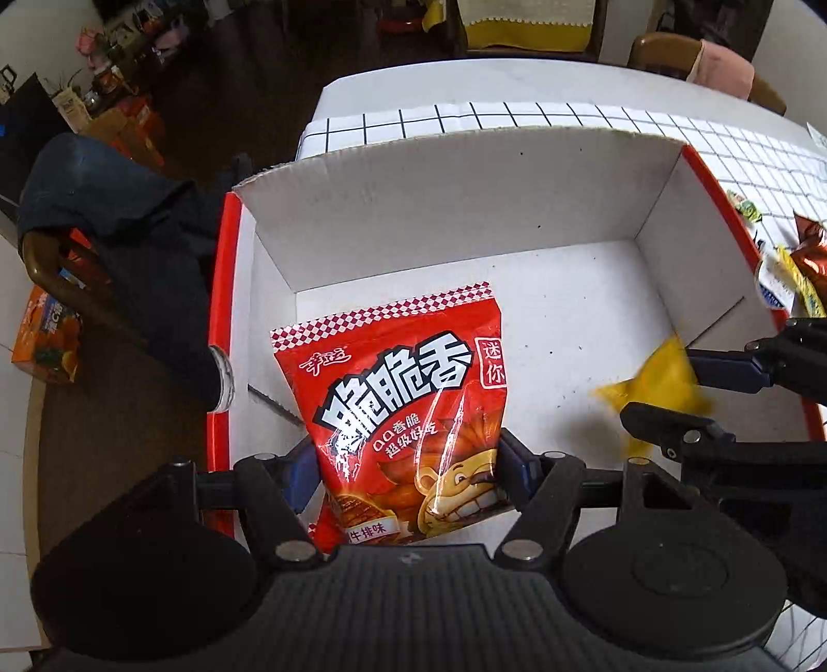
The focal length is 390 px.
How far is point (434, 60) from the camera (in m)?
1.605
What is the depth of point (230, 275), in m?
0.159
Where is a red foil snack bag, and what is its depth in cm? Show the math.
Location: (400, 388)
Endpoints: (313, 441), (505, 399)
Span in the image = sqrt((505 - 313)**2 + (441 - 399)**2) = 197 px
True span ~ 7.0 cm
Distance = focal length * true span / span in the image = 390 * 7.0 / 197 = 13.9 cm
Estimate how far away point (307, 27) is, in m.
2.022
